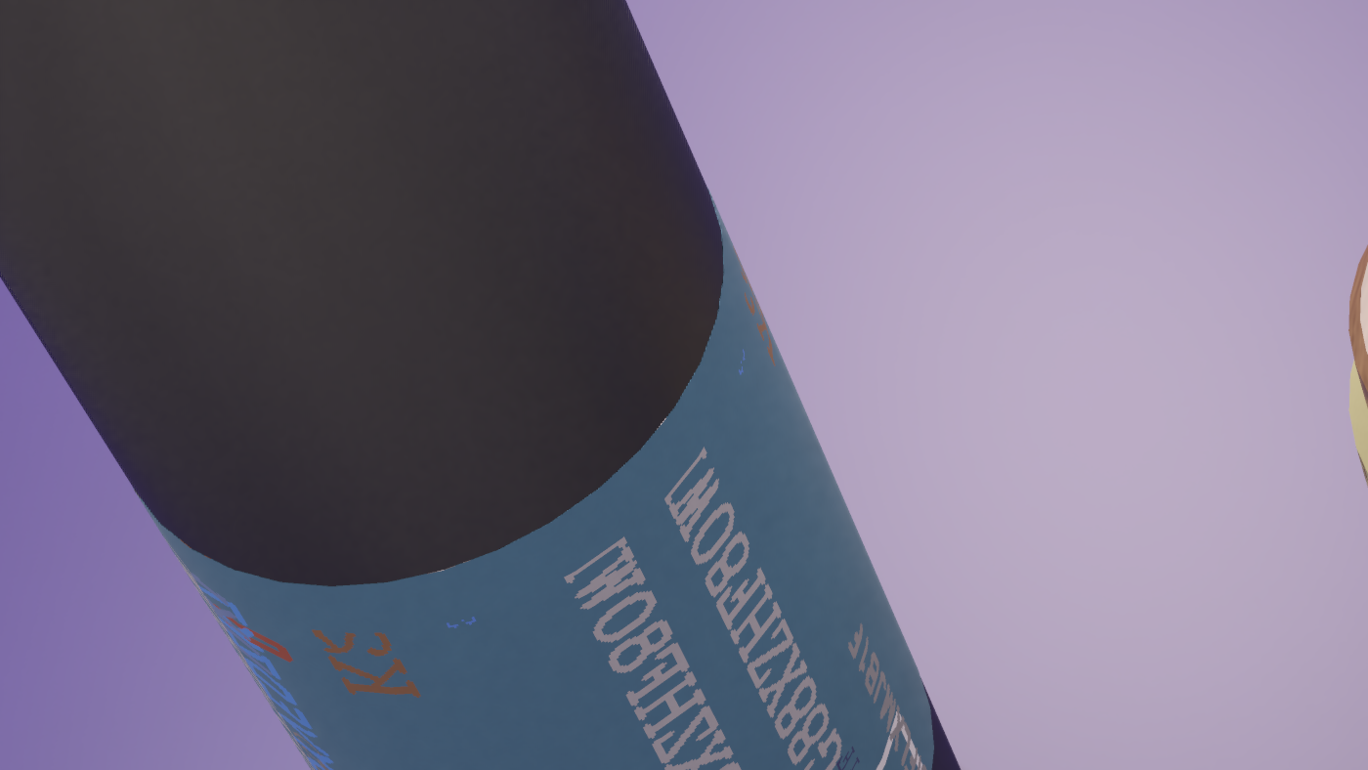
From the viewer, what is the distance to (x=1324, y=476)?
0.74 m

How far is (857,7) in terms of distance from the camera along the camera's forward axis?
83.9 centimetres

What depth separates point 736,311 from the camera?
596 mm

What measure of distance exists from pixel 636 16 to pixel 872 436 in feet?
0.40

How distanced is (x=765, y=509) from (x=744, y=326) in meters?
0.03

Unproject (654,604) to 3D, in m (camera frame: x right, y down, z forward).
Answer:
(-0.004, 0.029, 0.593)

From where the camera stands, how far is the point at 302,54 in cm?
51.3

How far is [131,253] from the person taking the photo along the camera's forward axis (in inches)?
20.76

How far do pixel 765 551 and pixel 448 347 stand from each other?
0.08 meters

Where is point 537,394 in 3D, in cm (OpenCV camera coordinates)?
(-1.8, 0.1, 55.9)

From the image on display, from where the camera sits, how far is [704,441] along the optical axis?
588mm

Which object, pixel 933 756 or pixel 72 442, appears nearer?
pixel 933 756

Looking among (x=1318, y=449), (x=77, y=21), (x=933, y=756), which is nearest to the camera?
(x=77, y=21)

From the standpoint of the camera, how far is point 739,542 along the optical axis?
0.60 meters

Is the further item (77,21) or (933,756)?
(933,756)

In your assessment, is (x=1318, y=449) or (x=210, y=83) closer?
(x=210, y=83)

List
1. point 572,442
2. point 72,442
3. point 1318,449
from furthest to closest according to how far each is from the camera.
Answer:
point 72,442
point 1318,449
point 572,442

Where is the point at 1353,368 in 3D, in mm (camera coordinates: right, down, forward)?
(98, -2, 651)

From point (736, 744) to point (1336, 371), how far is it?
17.5 centimetres

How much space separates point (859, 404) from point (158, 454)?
0.762 feet

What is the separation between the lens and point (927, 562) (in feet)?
2.46

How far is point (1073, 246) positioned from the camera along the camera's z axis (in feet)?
2.58

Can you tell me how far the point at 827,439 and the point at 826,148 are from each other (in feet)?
0.23
